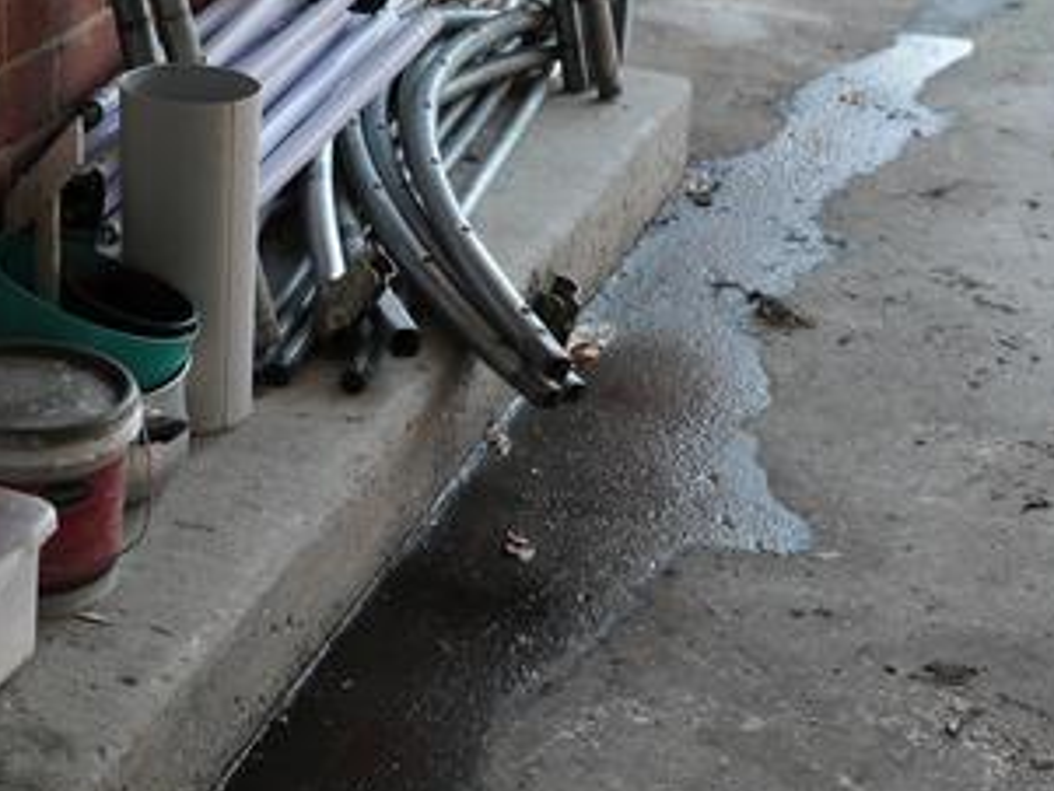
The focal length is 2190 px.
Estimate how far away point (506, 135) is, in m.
3.99
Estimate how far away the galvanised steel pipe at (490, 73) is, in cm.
414.6
